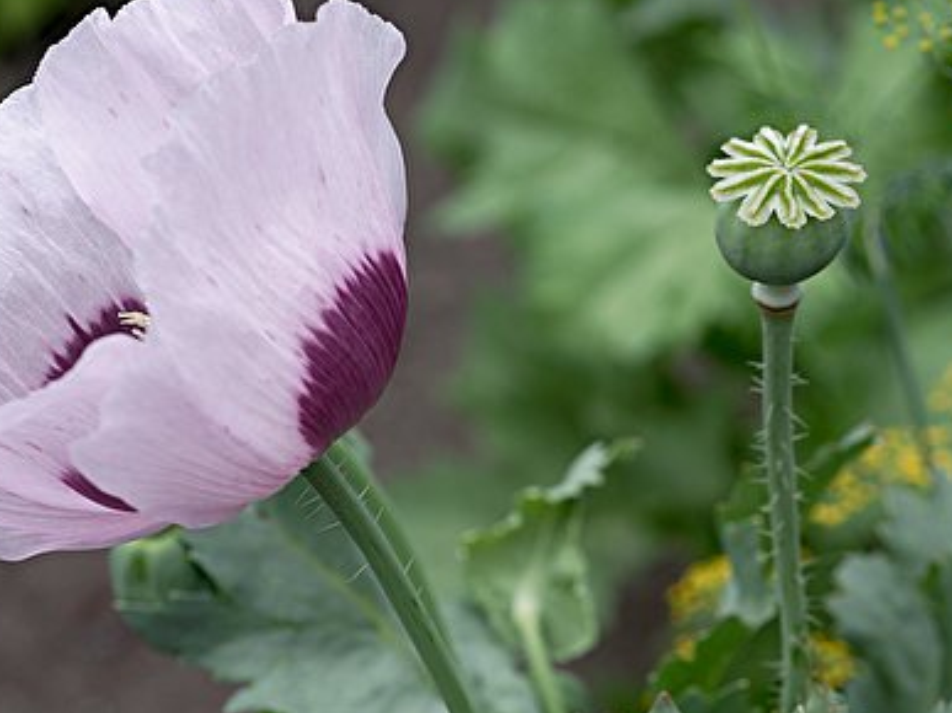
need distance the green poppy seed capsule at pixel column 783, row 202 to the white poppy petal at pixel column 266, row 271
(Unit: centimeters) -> 6.7 cm
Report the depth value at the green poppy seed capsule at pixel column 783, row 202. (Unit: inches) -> 18.8 in
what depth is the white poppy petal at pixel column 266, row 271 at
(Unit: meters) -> 0.460 m
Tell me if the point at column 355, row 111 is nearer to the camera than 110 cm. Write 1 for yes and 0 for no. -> 1
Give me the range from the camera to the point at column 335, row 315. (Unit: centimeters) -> 46.9 cm
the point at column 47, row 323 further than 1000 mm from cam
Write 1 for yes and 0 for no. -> 0
